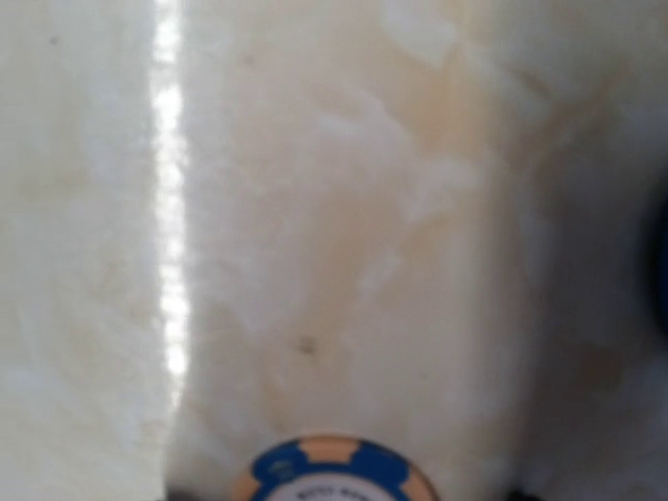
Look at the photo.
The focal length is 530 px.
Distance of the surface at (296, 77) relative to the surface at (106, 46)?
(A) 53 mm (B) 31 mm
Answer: (B) 31 mm
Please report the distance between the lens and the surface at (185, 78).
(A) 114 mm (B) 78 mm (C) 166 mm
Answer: (B) 78 mm
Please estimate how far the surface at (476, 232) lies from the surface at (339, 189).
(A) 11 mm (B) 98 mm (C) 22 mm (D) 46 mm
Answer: (C) 22 mm
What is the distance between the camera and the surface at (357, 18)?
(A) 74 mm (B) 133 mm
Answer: (A) 74 mm
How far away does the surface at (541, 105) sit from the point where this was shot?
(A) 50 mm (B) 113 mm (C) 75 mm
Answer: (C) 75 mm
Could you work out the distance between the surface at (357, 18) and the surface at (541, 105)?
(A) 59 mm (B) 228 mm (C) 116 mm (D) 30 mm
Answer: (D) 30 mm
